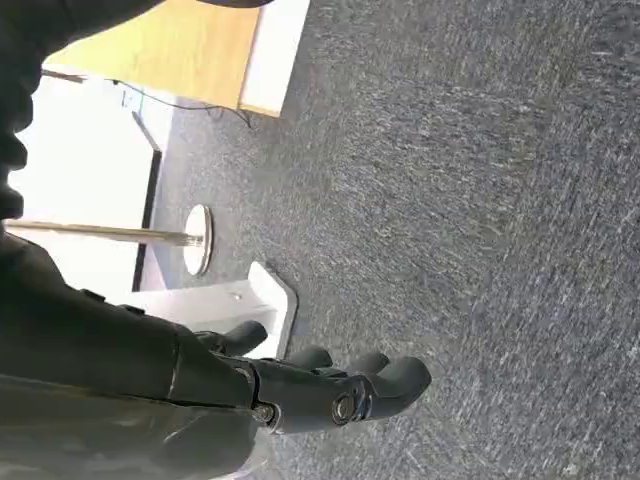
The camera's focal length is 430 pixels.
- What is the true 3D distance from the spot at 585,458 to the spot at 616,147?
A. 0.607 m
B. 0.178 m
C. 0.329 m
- C.
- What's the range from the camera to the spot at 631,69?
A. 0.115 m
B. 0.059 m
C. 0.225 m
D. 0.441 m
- D.
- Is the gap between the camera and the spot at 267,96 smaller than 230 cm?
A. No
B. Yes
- B.
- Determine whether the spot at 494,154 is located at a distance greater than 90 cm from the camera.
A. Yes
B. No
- B.
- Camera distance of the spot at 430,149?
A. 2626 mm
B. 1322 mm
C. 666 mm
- C.
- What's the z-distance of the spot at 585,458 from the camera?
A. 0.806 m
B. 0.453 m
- B.
